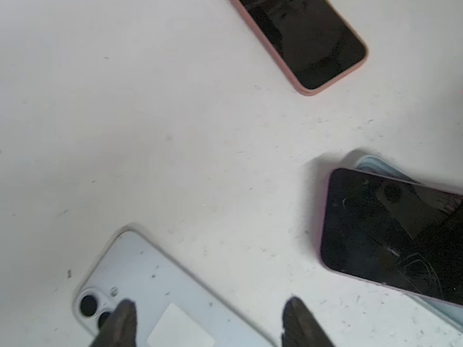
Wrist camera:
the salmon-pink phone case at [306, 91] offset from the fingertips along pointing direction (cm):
20.3
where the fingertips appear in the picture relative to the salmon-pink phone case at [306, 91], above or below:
below
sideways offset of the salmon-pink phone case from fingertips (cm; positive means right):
9.0
